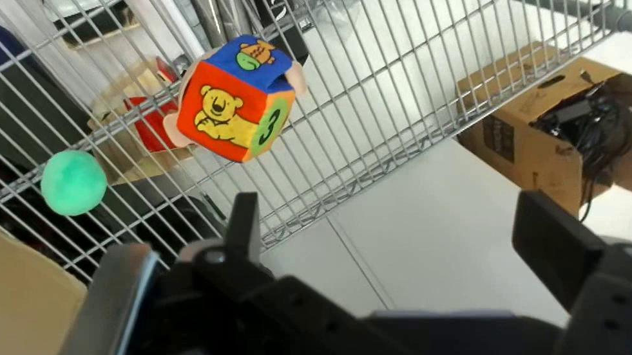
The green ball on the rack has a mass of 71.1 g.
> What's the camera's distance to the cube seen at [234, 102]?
43.5 cm.
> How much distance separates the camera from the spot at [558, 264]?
13.8 cm.
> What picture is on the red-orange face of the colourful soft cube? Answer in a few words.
A yellow bear
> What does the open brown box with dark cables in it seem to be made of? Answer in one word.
Cardboard
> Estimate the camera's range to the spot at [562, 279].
13.7 cm.
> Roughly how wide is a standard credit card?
A standard credit card is about 8.6 centimetres wide.
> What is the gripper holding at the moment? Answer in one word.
Nothing
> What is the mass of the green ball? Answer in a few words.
71.1 g
